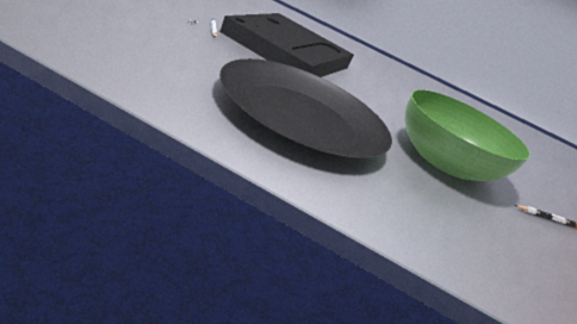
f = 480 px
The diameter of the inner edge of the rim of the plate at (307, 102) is 26.7 cm.
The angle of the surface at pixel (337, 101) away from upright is 68°.
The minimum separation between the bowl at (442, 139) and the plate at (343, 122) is 3.5 cm.
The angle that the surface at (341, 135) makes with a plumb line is 90°.
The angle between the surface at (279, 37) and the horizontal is 0°.
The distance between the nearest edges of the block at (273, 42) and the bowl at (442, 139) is 17.2 cm.
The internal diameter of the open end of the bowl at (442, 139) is 19.8 cm.
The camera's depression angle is 28°.
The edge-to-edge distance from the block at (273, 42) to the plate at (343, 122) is 1.5 cm.
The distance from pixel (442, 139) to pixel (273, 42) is 35.0 cm.
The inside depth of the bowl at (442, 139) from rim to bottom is 6.5 cm.
